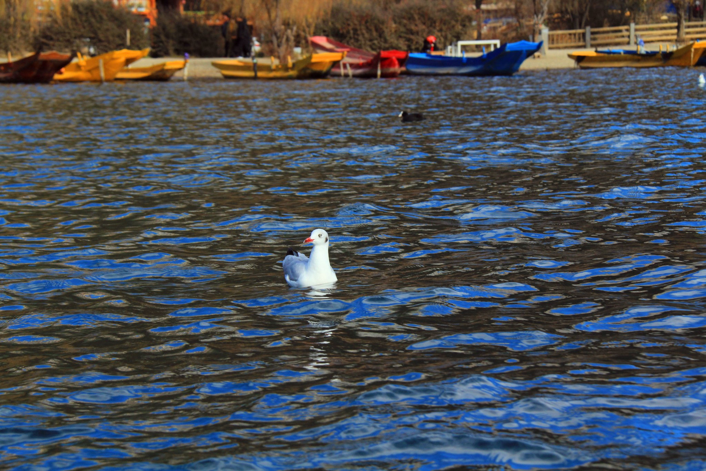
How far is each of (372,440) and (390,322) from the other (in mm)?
1844

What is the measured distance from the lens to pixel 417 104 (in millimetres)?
24219

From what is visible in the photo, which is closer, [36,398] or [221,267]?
[36,398]

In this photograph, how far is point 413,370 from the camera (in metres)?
4.93

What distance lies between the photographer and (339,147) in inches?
605

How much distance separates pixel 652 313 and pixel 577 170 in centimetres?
630

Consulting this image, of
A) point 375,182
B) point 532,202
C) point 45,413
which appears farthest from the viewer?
point 375,182

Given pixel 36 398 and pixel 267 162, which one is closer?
pixel 36 398

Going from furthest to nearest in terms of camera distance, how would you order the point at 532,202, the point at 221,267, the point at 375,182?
the point at 375,182
the point at 532,202
the point at 221,267

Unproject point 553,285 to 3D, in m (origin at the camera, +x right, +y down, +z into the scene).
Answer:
(1.67, 0.41, 6.60)

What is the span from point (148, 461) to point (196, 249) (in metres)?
4.51

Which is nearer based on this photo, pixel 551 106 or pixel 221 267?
pixel 221 267

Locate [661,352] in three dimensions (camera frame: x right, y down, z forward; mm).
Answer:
(1977, 749, 5078)

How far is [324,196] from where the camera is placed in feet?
35.4

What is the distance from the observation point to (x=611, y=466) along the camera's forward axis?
12.2ft

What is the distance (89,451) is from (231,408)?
80 cm

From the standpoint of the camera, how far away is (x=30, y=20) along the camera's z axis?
45938 millimetres

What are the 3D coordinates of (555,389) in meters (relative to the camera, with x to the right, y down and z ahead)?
(1.17, 0.88, 4.56)

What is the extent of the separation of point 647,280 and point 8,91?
107 ft

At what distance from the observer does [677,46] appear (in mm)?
45125

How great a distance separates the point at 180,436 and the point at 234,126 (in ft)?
52.3

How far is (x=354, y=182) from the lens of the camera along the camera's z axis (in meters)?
11.8

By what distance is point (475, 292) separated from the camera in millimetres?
6504
